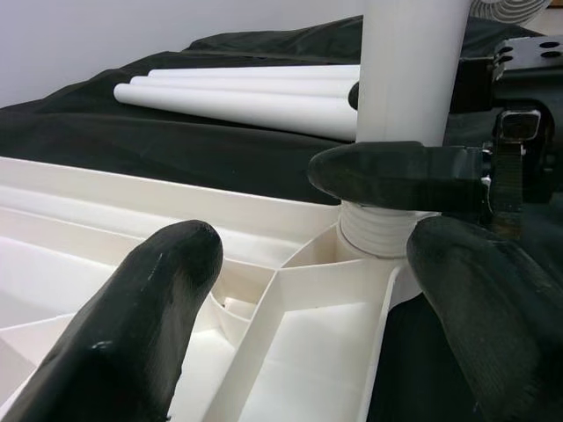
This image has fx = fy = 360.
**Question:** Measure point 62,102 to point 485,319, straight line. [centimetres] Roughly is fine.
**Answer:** The distance from point 62,102 to point 485,319 is 55 cm.

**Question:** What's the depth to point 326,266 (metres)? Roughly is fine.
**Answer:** Point 326,266 is at a depth of 0.18 m.

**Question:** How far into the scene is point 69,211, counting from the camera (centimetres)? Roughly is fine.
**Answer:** From the lens, point 69,211 is about 28 cm away.

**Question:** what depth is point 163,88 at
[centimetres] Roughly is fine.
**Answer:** The distance between the lens and point 163,88 is 42 cm.

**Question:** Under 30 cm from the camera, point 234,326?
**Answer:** Yes.

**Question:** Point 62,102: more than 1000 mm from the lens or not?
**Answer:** No.

